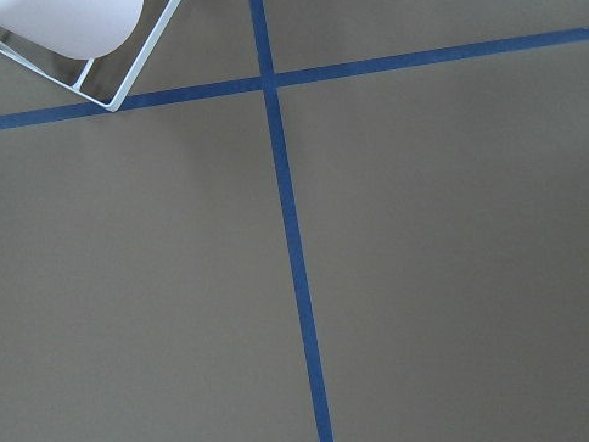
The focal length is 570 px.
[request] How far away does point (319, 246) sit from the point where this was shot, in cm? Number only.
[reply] 39.9
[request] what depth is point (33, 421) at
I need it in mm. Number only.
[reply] 391
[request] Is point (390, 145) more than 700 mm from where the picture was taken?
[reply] No
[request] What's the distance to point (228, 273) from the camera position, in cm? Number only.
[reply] 39.8
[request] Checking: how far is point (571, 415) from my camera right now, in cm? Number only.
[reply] 39.7
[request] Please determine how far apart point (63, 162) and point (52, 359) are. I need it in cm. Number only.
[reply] 13.7
